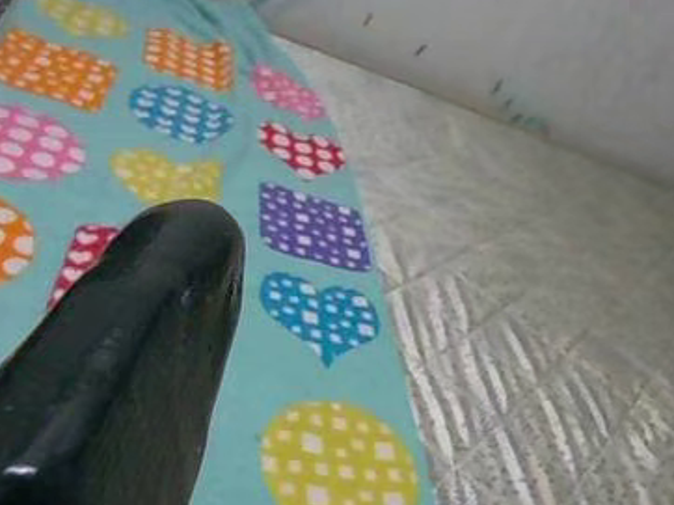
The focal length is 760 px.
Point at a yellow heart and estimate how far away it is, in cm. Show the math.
Position in the image: (161, 179)
Edges: (120, 177), (220, 177)
Span in pixels = 220 - 120 = 100 px
Real span ≈ 11.1 cm
Distance = focal length × real span / span in pixels = 760 × 11.1 / 100 = 84.4 cm
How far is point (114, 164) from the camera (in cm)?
77.6
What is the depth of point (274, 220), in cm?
83.4
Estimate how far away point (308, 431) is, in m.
0.61
